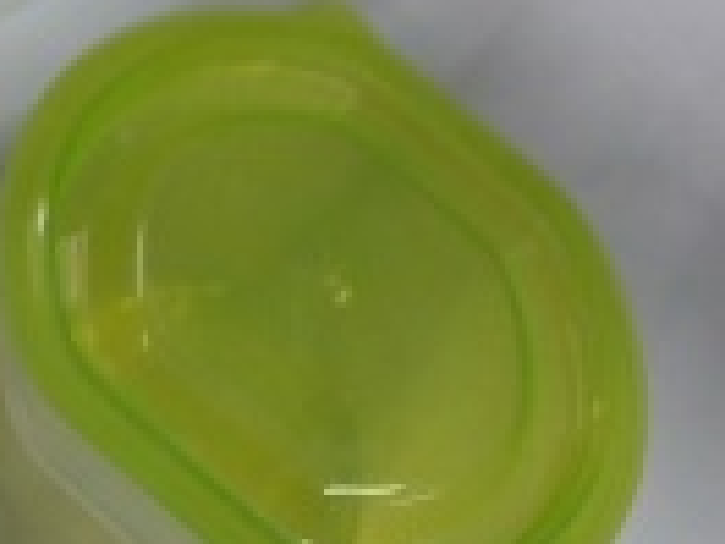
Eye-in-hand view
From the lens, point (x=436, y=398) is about 18.5 centimeters away.
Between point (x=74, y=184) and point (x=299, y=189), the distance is 4.1 centimeters.
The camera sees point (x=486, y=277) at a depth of 20.2 centimeters.
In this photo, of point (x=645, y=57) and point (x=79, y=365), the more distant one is point (x=645, y=57).
